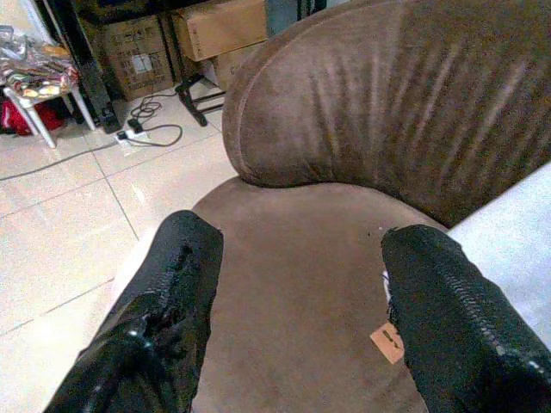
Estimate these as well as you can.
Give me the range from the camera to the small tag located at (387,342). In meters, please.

0.466

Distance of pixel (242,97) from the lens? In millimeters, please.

681

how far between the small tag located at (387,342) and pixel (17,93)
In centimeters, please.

175.0

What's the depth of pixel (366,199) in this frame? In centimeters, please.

72.0

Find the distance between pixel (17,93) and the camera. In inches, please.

58.8

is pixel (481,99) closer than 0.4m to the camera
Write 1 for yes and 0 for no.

0

